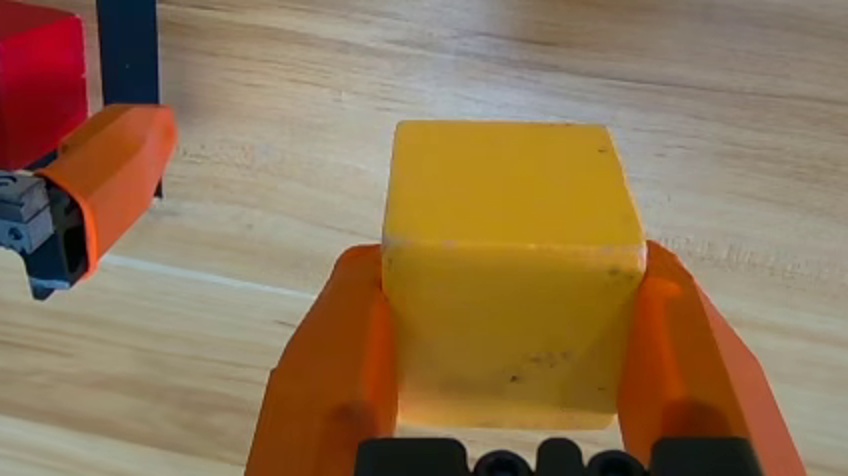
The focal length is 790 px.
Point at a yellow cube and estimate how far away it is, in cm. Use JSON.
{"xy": [513, 243], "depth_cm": 12.3}
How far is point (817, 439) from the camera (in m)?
0.280
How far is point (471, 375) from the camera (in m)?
0.137
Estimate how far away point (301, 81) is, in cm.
24.6
